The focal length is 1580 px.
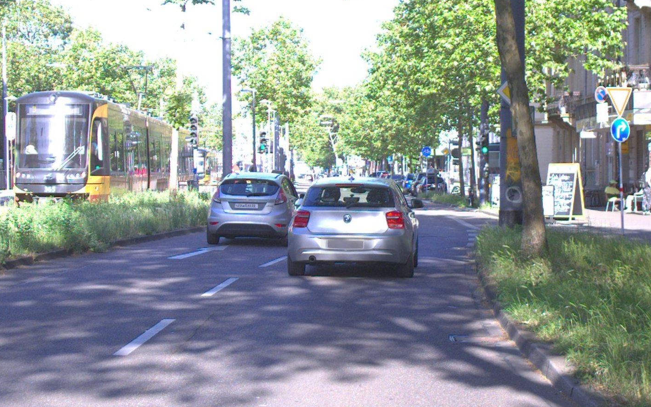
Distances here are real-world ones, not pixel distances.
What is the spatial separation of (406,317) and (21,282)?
6047mm

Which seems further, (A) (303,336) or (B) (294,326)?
(B) (294,326)

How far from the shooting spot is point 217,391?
36.2 ft

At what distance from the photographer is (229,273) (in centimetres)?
2309

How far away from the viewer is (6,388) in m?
11.0

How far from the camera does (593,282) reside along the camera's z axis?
712 inches

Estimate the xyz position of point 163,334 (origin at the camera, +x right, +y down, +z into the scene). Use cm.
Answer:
(-150, 121, 1464)

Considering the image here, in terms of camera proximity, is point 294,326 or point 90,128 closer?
point 294,326

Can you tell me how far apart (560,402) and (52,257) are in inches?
573

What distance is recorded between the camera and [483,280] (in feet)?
71.6

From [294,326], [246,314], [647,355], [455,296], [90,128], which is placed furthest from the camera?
[90,128]

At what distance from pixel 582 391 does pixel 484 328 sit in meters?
4.99

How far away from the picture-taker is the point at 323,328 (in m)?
15.4

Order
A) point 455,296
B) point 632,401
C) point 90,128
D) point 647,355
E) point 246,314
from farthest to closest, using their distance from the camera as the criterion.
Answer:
point 90,128, point 455,296, point 246,314, point 647,355, point 632,401

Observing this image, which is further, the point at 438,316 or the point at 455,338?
the point at 438,316

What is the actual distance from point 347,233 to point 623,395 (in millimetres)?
11386

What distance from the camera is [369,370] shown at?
40.5 ft

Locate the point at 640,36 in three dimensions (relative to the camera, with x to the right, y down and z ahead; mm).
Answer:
(13035, -6875, 65685)

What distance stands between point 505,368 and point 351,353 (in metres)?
1.43

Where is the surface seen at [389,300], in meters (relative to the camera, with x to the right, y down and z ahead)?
(0.75, 1.13, 18.51)

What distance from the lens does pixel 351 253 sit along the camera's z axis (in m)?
21.0

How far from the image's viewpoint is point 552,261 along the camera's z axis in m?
20.8

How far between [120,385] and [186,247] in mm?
18509
